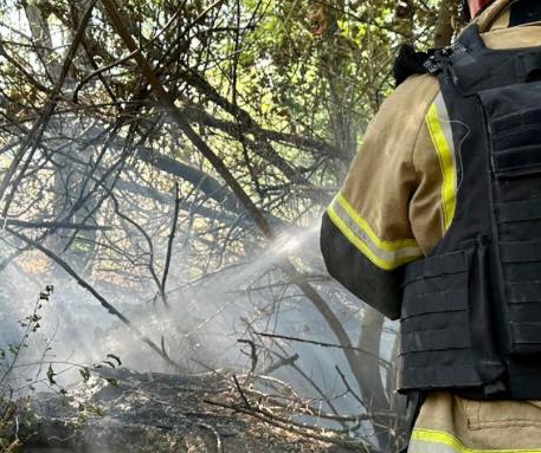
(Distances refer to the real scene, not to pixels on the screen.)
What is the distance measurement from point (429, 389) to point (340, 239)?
37 centimetres

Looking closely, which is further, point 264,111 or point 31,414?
point 264,111

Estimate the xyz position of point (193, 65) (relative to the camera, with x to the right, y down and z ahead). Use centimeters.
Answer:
(-45, -93, 474)

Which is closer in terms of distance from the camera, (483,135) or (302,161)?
(483,135)

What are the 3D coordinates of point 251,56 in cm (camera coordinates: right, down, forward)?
(-12, -100, 486)

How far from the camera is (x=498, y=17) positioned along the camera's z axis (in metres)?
1.84

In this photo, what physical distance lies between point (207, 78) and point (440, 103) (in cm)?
337

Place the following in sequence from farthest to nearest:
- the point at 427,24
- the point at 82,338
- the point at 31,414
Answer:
1. the point at 82,338
2. the point at 427,24
3. the point at 31,414

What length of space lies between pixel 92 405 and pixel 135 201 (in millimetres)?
1663

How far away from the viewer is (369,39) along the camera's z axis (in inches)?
187

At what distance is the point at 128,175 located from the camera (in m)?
5.18

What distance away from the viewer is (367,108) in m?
4.99

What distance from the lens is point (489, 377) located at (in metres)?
1.56

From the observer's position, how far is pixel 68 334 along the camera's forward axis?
5.74 m

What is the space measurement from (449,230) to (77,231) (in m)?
3.79

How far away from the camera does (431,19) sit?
15.1 feet

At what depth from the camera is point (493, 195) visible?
5.28 ft

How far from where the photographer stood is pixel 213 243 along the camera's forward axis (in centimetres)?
548

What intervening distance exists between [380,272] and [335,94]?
10.9 ft

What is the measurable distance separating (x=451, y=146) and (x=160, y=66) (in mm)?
3220

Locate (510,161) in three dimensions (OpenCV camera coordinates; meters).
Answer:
(0.44, -0.12, 1.58)

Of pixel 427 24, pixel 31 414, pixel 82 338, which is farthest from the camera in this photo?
pixel 82 338

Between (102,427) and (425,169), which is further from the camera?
(102,427)
